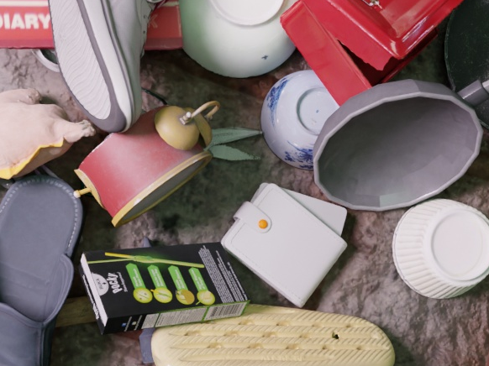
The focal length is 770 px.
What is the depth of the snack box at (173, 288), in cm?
75.3
